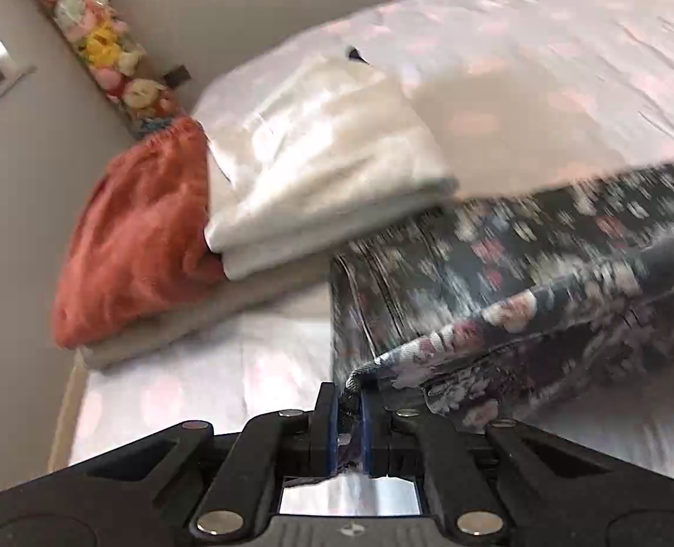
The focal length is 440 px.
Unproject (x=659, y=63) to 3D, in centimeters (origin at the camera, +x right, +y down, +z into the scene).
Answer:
(50.2, -34.1, 50.8)

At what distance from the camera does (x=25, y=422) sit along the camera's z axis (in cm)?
100.4

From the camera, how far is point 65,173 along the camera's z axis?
133.7cm

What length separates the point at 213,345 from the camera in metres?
0.482

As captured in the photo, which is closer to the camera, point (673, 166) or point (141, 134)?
point (673, 166)

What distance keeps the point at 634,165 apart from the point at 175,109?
1.711 m

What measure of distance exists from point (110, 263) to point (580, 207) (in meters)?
0.497

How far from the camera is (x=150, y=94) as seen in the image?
5.191 ft

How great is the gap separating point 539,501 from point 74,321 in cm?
52.8

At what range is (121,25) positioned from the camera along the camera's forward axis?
4.598 feet

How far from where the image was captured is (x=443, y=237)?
0.445 metres

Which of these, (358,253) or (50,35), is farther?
(50,35)

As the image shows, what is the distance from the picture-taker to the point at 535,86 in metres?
0.553

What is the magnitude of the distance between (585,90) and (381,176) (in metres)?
0.363

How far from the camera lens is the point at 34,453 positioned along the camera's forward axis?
1.001 meters

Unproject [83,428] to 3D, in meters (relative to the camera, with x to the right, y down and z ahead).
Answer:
(-0.333, 0.197, 0.490)

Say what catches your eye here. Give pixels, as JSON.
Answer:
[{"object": "dark floral-print trousers", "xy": [574, 272]}]
